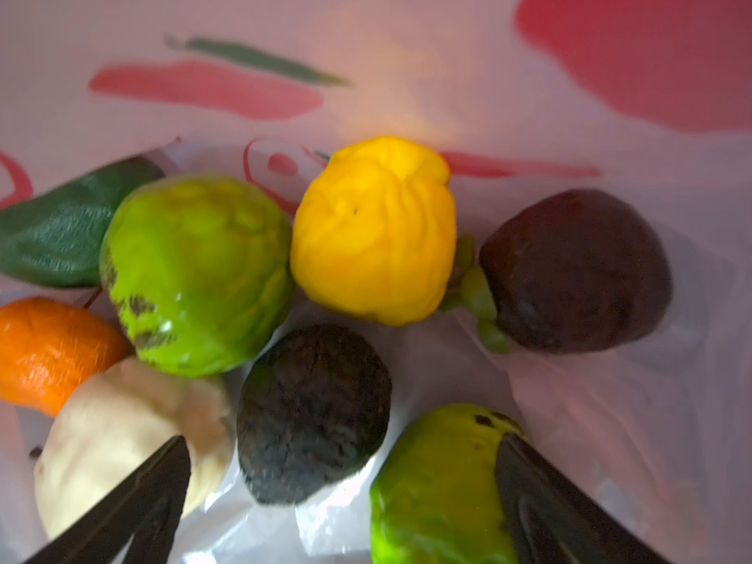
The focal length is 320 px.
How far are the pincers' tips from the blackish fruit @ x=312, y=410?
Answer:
About 2 cm from the blackish fruit @ x=312, y=410.
